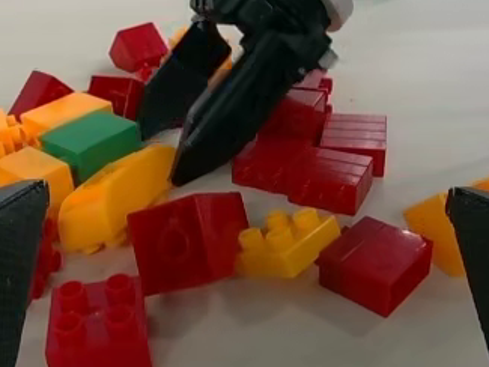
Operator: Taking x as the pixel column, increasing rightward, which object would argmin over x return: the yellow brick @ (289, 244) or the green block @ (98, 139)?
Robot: the green block
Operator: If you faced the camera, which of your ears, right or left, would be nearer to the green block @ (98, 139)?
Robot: right
